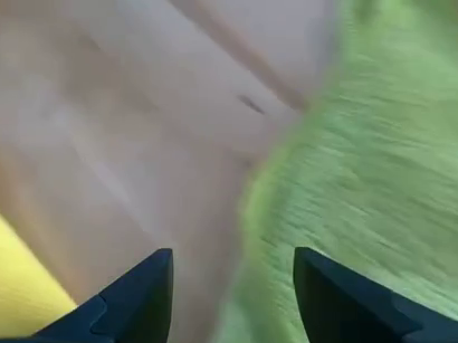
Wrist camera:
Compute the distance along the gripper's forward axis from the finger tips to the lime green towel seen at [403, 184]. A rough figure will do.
Around 5 cm
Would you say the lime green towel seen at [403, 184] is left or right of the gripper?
Right
